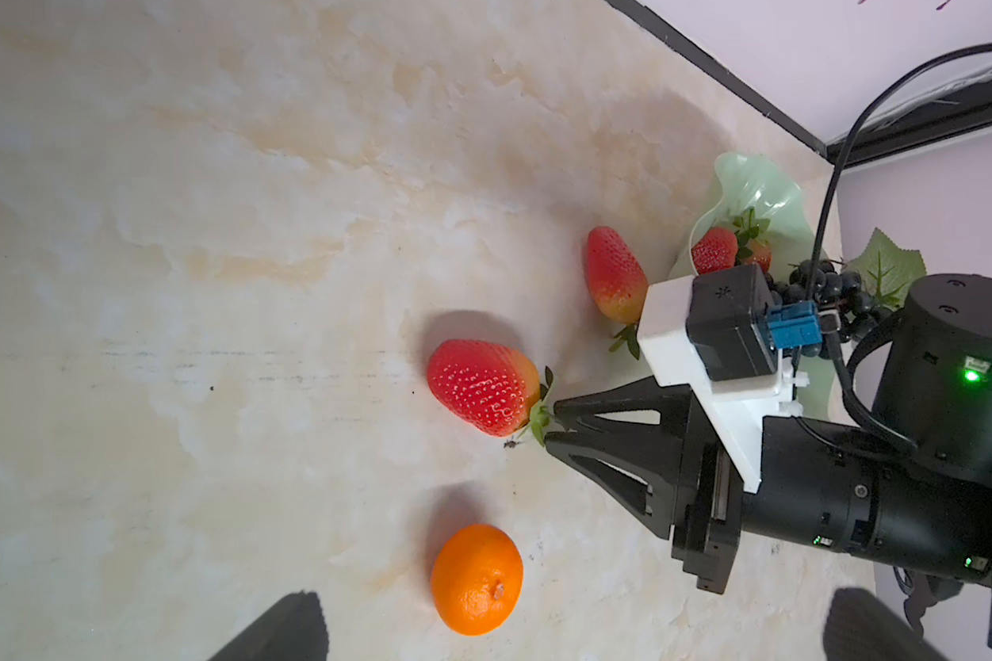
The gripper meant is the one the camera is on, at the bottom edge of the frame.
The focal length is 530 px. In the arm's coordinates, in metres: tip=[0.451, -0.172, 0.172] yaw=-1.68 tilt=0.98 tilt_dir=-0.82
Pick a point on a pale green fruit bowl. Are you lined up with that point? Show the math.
Pale green fruit bowl: pixel (750, 185)
Spot straight below the gripper: (276, 530)
Offset right in the image ≈ 0.299 m
Offset up in the image ≈ 0.215 m
Image right, in the arm's axes = (cos(yaw), sin(yaw)) = (cos(-1.68), sin(-1.68)) = (-0.109, -0.994)
Image up, in the arm's axes = (-sin(yaw), cos(yaw)) = (0.994, -0.109)
Move = offset right · image right + offset up · image up = 0.299 · (-0.109, -0.994) + 0.215 · (0.994, -0.109) = (0.181, -0.321) m
Goal = tip + move = (0.451, -0.172) + (0.181, -0.321) = (0.632, -0.493) m
Length of the move = √(0.181² + (-0.321)²) = 0.369 m
Lined up (within 0.02 m)? 0.369 ≥ 0.02, so no
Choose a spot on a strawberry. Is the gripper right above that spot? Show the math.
Strawberry: pixel (714, 248)
Spot straight below the gripper: (276, 530)
Offset right in the image ≈ 0.276 m
Offset up in the image ≈ 0.166 m
Image right, in the arm's axes = (cos(yaw), sin(yaw)) = (cos(-1.68), sin(-1.68)) = (-0.109, -0.994)
Image up, in the arm's axes = (-sin(yaw), cos(yaw)) = (0.994, -0.109)
Move = offset right · image right + offset up · image up = 0.276 · (-0.109, -0.994) + 0.166 · (0.994, -0.109) = (0.135, -0.292) m
Goal = tip + move = (0.451, -0.172) + (0.135, -0.292) = (0.586, -0.464) m
Length of the move = √(0.135² + (-0.292)²) = 0.322 m
Lined up (within 0.02 m)? 0.322 ≥ 0.02, so no
